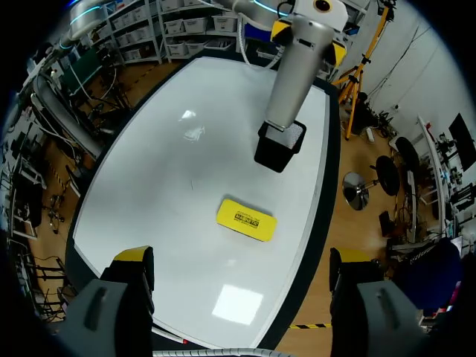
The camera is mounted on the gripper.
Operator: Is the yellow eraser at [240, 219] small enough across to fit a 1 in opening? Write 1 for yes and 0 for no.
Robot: 0
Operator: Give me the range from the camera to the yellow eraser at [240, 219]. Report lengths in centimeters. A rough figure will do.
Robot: Approximately 28 cm.
